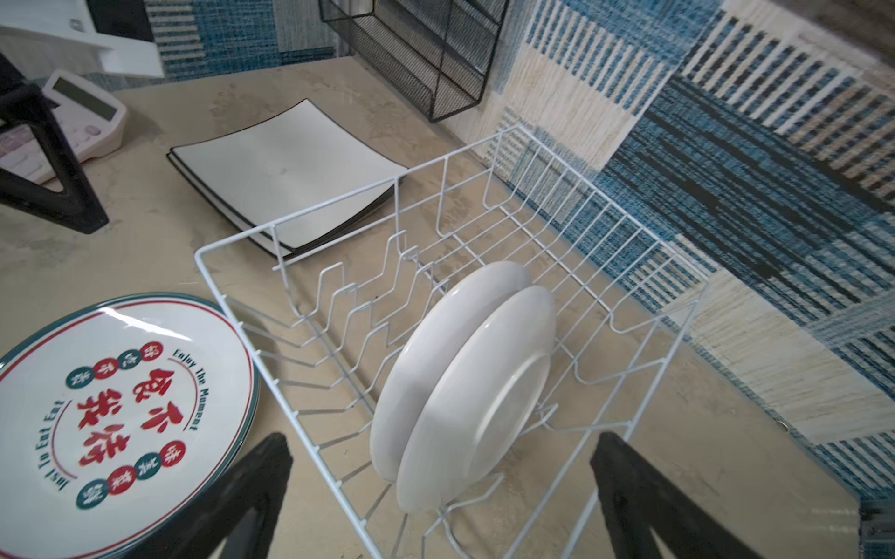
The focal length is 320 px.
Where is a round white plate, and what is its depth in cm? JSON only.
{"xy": [495, 282], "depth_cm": 22.8}
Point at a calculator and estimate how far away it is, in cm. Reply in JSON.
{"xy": [91, 115], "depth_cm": 40.8}
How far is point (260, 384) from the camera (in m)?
0.313
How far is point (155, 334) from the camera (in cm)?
30.7
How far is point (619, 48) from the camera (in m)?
0.415
